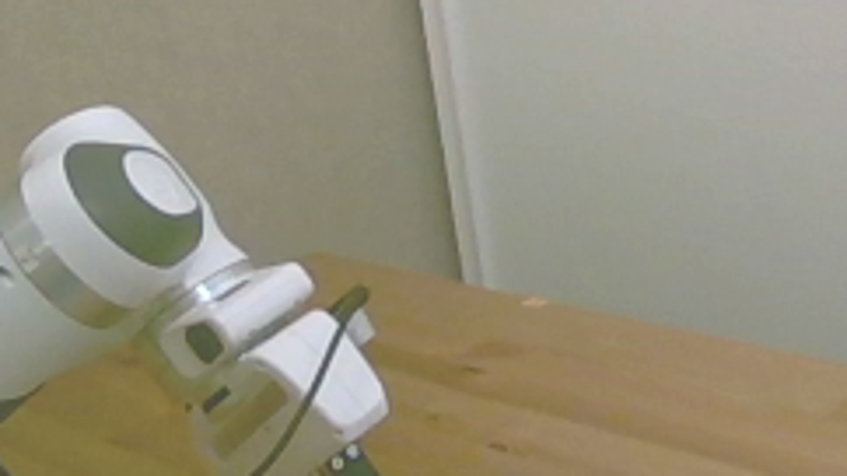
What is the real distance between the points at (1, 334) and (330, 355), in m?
0.170
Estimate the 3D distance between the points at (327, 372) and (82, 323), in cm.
13.1
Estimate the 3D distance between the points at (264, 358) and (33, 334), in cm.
12.0
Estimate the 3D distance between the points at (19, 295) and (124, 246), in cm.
5.9
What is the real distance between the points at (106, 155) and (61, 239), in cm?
5.1
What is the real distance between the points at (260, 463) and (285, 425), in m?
0.062
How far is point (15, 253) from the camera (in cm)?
71.4
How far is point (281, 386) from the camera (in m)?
0.774
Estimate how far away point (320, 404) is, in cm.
74.2
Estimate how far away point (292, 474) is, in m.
0.811
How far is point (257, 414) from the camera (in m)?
0.813
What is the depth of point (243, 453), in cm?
84.5
